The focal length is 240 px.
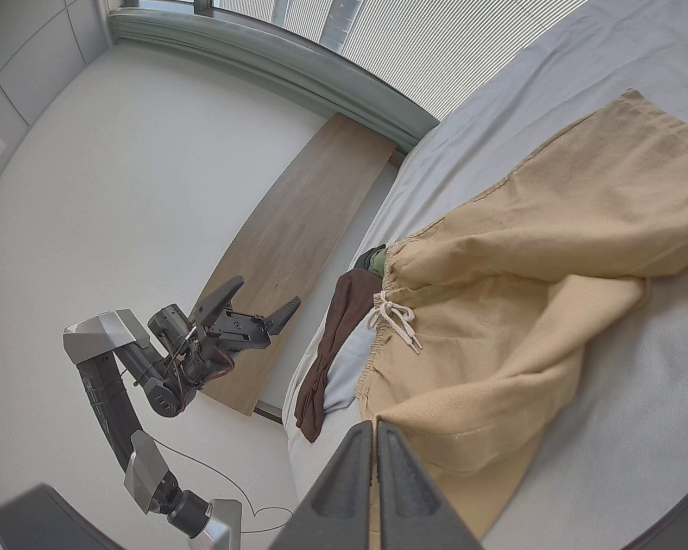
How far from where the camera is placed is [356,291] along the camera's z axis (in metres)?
0.53

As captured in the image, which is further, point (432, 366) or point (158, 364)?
point (158, 364)

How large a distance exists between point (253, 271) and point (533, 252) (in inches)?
37.68

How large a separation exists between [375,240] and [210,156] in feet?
3.04

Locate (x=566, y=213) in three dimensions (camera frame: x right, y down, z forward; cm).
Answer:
(20.4, -6.4, 16.6)

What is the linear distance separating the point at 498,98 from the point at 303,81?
101.6 cm

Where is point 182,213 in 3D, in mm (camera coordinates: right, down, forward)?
(-724, -283, 977)

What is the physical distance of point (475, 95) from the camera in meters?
0.72

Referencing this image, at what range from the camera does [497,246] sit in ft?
0.59

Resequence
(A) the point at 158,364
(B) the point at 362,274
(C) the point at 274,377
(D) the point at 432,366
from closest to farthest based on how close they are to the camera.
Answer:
1. (D) the point at 432,366
2. (A) the point at 158,364
3. (B) the point at 362,274
4. (C) the point at 274,377

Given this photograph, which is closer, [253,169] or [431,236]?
[431,236]

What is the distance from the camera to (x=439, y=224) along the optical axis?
0.41 m

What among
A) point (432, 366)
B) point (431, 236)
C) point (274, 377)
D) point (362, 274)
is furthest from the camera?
point (274, 377)

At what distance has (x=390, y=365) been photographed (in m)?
0.30

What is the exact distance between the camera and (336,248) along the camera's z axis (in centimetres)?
106.6

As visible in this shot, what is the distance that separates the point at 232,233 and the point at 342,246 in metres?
0.48

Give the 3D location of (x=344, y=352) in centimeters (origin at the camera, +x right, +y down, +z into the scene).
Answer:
(-0.1, 14.4, 44.0)

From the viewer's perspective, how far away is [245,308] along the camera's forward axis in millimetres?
917

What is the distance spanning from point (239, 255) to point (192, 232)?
25.7 centimetres

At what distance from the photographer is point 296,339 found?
0.95 metres

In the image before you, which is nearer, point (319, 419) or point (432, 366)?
point (432, 366)

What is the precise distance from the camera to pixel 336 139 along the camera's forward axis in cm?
119.1

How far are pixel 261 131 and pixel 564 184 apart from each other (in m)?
1.34
